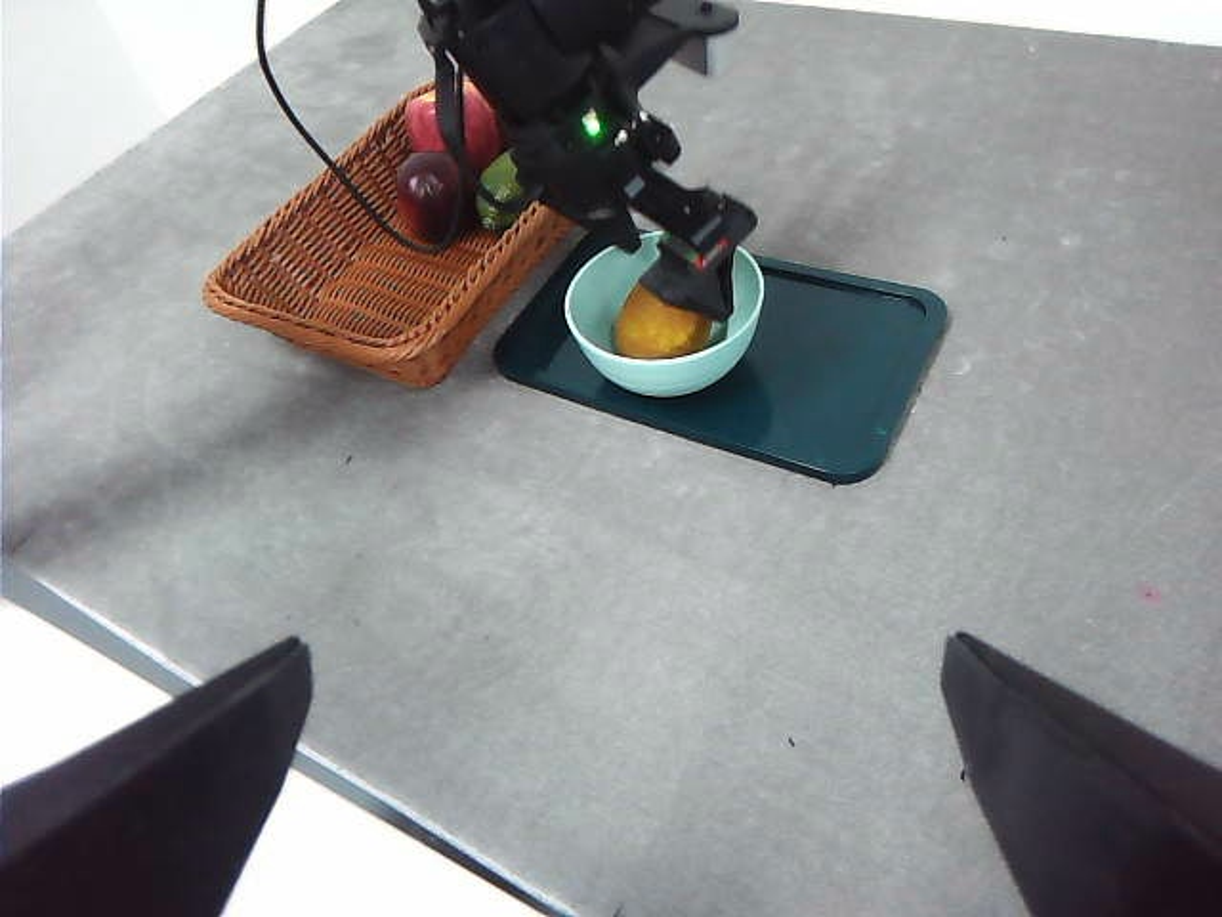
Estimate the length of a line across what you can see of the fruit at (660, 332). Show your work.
Real size: about 3.5 cm
Endpoints: (647, 358), (675, 305)
Size in pixels = sqrt((675 - 647)^2 + (358 - 305)^2) = 60 px
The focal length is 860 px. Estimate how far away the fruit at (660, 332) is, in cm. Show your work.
Distance from the camera = focal length * real size / size in pixels = 860 * 3.5 / 60 = 50.2 cm
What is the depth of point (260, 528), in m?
0.525
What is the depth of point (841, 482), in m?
0.484
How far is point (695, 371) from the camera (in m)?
0.496
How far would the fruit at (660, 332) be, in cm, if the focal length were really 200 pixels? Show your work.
Distance from the camera = focal length * real size / size in pixels = 200 * 3.5 / 60 = 11.7 cm
